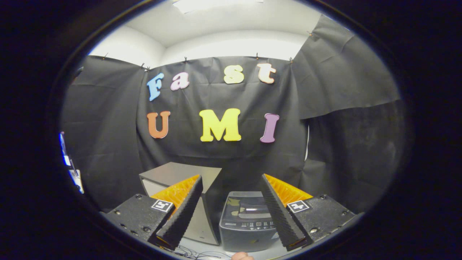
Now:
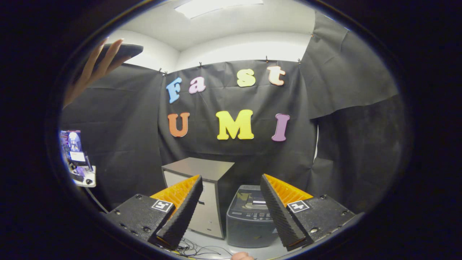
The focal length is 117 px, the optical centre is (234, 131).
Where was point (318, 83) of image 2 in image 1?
[312, 82]
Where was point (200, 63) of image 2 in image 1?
[185, 58]
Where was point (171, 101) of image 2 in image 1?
[151, 98]
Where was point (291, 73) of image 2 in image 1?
[282, 72]
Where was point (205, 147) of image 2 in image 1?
[188, 150]
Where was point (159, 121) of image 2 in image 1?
[138, 121]
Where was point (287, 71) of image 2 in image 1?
[278, 69]
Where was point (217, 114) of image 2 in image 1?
[201, 113]
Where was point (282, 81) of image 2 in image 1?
[272, 79]
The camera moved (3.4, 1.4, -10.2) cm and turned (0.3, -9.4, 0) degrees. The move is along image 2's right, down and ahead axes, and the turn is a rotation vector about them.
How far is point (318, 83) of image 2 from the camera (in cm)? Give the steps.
Match in image 1: (312, 82)
Lens distortion: too large to triangulate
Estimated depth ≈ 67.3 cm
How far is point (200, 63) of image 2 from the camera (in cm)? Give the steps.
Match in image 1: (185, 58)
Lens distortion: too large to triangulate
Estimated depth ≈ 114.0 cm
